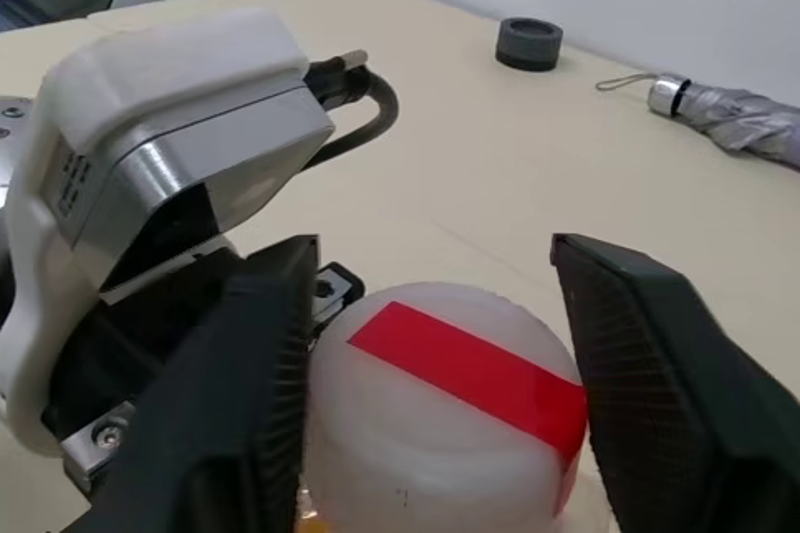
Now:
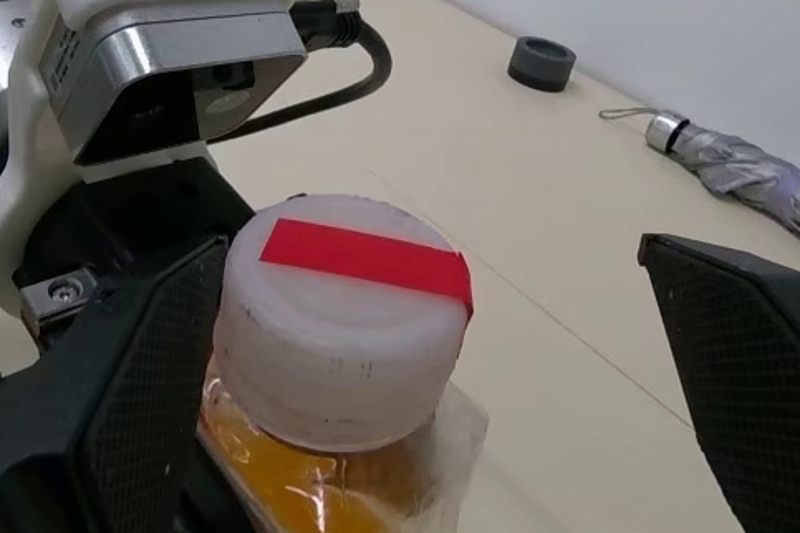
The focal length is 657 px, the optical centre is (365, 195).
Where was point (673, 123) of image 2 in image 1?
[674, 85]
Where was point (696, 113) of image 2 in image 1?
[694, 73]
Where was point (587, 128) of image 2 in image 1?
[585, 103]
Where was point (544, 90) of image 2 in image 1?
[534, 70]
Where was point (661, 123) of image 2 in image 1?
[662, 87]
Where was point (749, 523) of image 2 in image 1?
on the gripper
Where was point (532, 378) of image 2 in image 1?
hidden
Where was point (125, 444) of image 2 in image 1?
on the gripper
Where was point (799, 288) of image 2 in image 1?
on the gripper
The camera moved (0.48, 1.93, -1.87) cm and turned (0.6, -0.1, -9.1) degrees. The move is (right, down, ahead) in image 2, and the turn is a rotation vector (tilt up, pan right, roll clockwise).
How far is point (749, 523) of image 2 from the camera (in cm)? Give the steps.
In image 1: it moves with the camera, so can't triangulate
Estimated depth ≈ 7.6 cm
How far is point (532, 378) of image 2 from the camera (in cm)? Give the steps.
In image 1: hidden, so can't triangulate
Estimated depth ≈ 33.1 cm
